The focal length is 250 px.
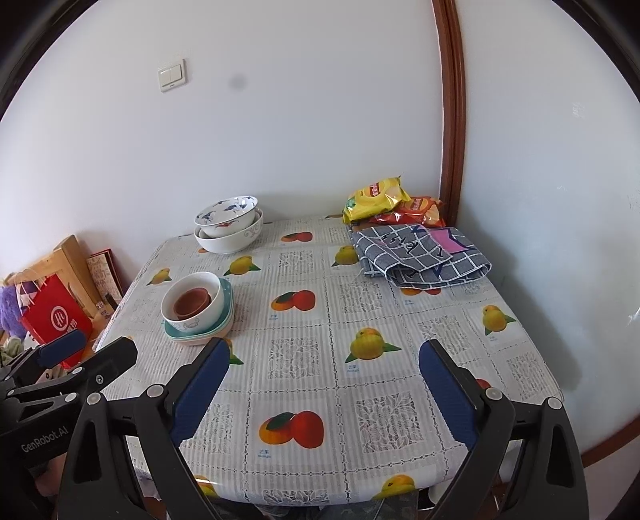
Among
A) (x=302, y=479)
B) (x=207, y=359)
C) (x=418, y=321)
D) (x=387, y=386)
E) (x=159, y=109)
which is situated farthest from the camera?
(x=159, y=109)

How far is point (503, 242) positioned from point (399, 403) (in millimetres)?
504

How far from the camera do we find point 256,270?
537 millimetres

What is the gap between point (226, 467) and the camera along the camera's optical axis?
218mm

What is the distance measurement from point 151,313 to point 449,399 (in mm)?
568

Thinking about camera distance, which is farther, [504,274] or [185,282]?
[504,274]

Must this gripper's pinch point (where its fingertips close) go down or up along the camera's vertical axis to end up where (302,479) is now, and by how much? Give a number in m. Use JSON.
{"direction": "down", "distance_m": 0.204}

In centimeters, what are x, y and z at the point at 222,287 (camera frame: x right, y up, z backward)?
(-17.3, -2.4, -39.0)

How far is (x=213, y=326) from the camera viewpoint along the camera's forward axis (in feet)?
1.19

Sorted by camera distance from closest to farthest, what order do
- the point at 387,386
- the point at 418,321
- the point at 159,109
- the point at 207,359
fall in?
the point at 207,359 → the point at 387,386 → the point at 418,321 → the point at 159,109

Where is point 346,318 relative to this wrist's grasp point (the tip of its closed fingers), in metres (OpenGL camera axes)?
(0.035, -0.041, -0.284)

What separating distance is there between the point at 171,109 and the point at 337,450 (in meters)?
0.87

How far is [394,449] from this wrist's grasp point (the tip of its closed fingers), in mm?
221

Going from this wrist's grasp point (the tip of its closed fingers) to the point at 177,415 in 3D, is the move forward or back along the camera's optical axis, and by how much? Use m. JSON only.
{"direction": "back", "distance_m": 0.068}

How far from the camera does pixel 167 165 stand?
23.40 inches

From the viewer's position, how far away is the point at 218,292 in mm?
373

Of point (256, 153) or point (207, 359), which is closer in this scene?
point (207, 359)

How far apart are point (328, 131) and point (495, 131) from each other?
0.46m

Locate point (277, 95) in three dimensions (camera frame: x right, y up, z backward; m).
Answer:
(-0.129, 0.481, -0.531)

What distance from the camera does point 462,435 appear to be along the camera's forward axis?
0.210 ft

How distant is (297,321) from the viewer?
41.6cm

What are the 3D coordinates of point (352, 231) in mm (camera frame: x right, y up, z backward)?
(70, 109, -630)

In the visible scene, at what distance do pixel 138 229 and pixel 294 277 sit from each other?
25.68 inches

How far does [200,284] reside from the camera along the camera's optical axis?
42.1 centimetres

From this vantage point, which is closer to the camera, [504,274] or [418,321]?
[418,321]

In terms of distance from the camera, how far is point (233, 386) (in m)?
0.32
